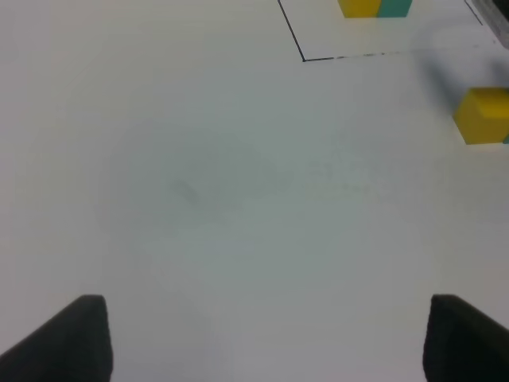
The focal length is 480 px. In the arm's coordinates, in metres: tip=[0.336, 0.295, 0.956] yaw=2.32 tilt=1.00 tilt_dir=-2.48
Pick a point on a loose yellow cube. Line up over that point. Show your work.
Loose yellow cube: pixel (483, 115)
Spot straight below the gripper: below the image
Gap right in the image ~ 0.224 m
Gap up in the image ~ 0.254 m
Image right, in the arm's axes = (cos(yaw), sin(yaw)) = (cos(2.32), sin(2.32)) = (-0.681, 0.732)
Image up, in the arm's axes = (-sin(yaw), cos(yaw)) = (-0.732, -0.681)
Move = gap right * image right + gap up * image up = 0.224 * (-0.681, 0.732) + 0.254 * (-0.732, -0.681) = (-0.338, -0.009) m
Target = tip + move = (0.336, 0.295) + (-0.338, -0.009) = (-0.002, 0.286) m
Distance to move = sqrt((-0.338)**2 + (-0.009)**2) = 0.338 m
Lined up already (within 0.02 m)? 0.338 >= 0.02, so no
